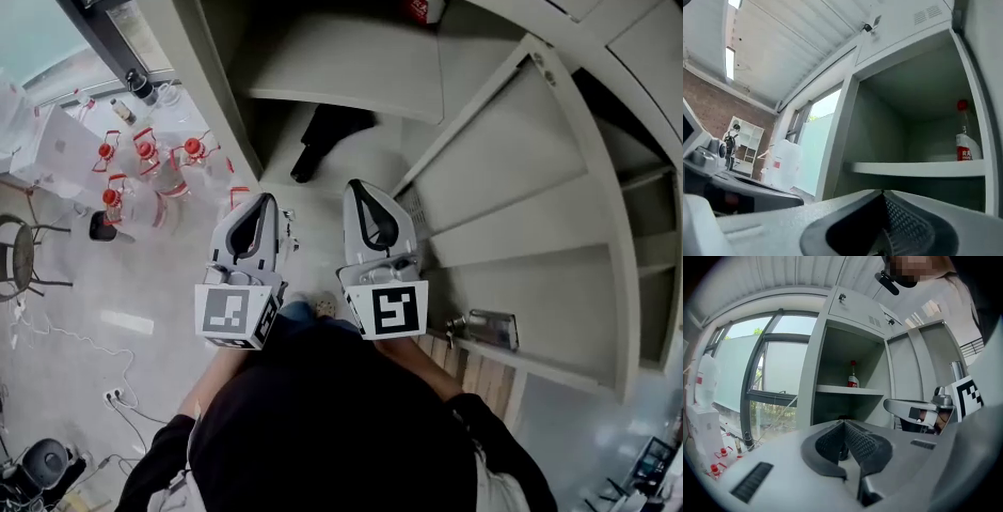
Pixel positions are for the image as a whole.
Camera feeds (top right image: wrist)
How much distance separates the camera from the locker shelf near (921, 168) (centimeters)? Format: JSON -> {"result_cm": 15.8}
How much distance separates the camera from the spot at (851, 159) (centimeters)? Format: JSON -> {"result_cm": 32.1}
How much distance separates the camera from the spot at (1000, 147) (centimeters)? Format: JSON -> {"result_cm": 5.6}
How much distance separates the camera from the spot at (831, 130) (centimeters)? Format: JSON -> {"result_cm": 29.0}
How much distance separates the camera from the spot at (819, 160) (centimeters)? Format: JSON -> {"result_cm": 198.6}
